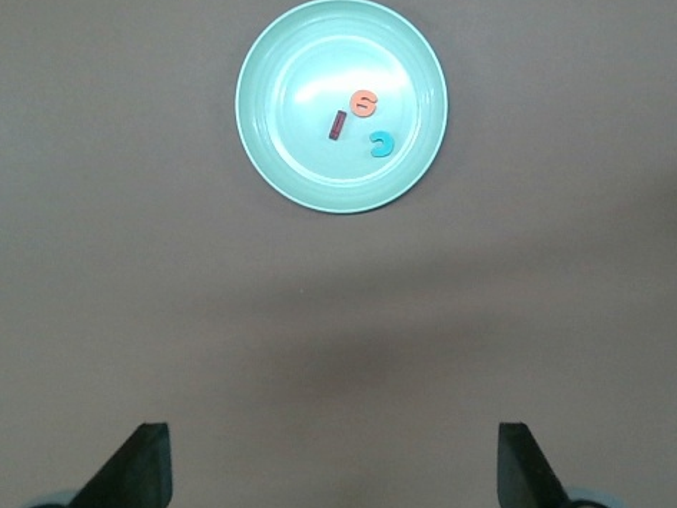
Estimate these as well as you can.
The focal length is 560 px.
- is the camera less than 70 centimeters away from the green plate at (x=275, y=149)
Reply YES or NO.
- YES
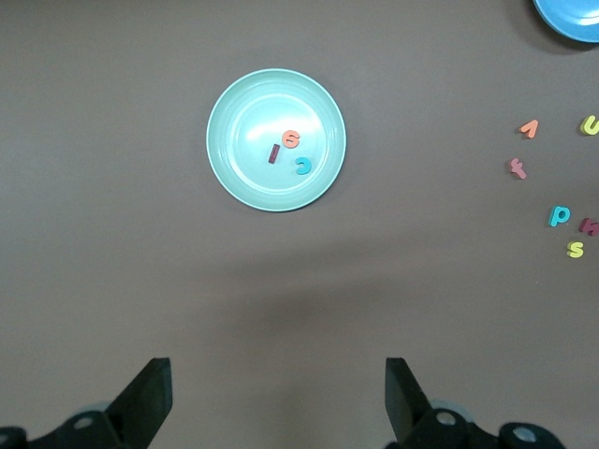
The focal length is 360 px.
- is the camera less than 90 centimeters away from the spot at pixel (x=100, y=157)
Reply YES or NO.
- YES
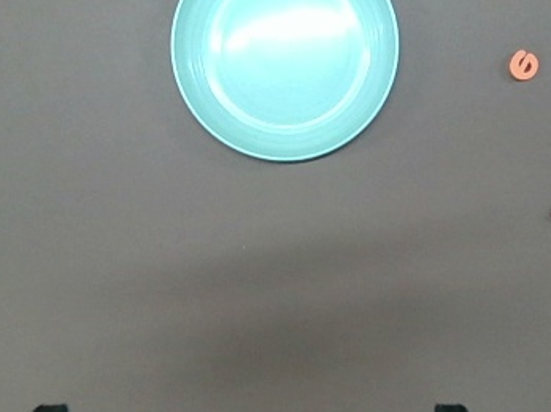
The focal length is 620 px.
- is the camera less than 30 centimeters away from the spot at pixel (x=269, y=209)
Reply YES or NO.
- NO
